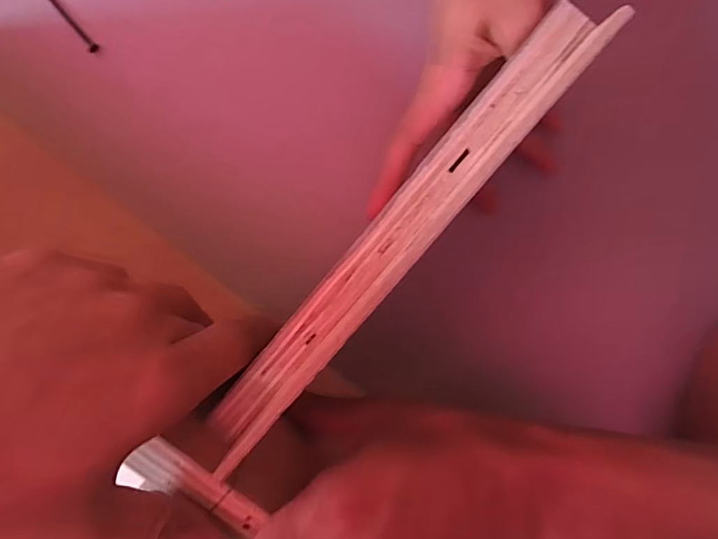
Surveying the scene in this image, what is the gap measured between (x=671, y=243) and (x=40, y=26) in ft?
1.764

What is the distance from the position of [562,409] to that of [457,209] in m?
0.369

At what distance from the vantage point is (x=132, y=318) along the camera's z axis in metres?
0.166

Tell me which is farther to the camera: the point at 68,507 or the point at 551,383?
the point at 551,383

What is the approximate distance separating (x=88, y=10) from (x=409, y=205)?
0.911ft

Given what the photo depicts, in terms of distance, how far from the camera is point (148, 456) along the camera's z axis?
191 mm

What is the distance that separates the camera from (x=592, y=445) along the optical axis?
19.7 cm

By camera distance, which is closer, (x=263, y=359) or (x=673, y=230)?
(x=263, y=359)

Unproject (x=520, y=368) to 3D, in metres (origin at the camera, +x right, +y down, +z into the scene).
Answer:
(0.168, 0.102, 0.520)

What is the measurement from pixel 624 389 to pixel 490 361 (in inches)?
5.67

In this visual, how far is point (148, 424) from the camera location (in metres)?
0.164

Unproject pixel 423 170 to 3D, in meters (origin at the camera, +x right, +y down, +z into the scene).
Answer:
(0.025, -0.039, 0.194)

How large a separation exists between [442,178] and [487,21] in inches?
4.31

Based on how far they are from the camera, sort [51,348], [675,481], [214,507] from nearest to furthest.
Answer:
[51,348] → [675,481] → [214,507]

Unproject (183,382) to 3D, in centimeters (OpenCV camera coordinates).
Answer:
(-6.0, 3.9, 17.3)

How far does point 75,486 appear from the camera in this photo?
14.9cm

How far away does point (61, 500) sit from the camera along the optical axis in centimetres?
14.8

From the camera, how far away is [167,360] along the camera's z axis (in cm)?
16.8

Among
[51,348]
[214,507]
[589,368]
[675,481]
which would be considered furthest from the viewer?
[589,368]

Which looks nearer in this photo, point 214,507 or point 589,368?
point 214,507

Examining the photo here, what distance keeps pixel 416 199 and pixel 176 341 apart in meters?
0.102

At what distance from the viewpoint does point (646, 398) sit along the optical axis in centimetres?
40.7

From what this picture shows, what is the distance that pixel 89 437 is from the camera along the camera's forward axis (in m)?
0.149
